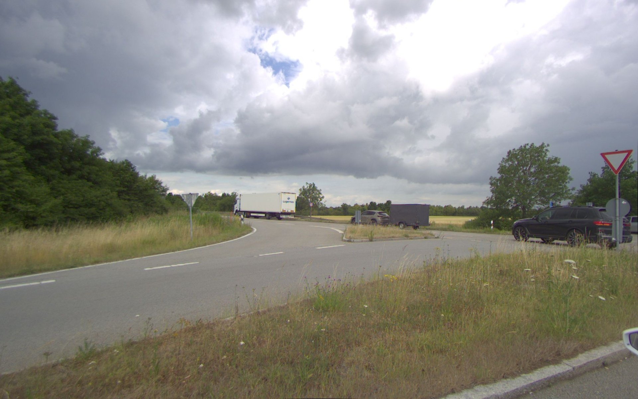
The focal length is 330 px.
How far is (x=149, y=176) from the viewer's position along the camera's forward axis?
125 feet

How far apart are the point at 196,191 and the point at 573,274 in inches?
582

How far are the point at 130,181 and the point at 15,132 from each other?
1336cm

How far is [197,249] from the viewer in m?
11.6

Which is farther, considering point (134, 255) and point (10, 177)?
point (10, 177)

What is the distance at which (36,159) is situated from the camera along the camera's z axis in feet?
72.3

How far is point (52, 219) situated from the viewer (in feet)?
67.9

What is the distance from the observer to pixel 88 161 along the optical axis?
2579 cm

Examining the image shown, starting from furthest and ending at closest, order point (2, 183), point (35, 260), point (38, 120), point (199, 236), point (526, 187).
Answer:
point (526, 187) > point (38, 120) > point (2, 183) > point (199, 236) > point (35, 260)

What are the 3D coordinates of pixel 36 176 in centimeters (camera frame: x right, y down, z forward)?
(-1797, -158, 2064)

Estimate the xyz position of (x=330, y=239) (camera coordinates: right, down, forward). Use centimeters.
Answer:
(42, 162, 1477)

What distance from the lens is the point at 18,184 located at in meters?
19.0

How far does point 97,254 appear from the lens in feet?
37.5

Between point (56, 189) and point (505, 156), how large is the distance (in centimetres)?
3854

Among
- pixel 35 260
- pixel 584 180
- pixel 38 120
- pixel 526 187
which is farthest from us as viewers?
pixel 584 180

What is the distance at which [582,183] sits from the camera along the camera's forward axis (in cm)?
4183

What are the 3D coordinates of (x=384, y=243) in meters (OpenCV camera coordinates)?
(2.50, 1.60, 12.98)

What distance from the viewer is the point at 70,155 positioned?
25.0m

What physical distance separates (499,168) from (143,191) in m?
36.3

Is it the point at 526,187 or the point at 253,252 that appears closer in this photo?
the point at 253,252

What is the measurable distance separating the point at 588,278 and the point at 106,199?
27903 millimetres

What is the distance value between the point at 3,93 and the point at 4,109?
2054 millimetres

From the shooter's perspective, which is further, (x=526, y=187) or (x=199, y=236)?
(x=526, y=187)
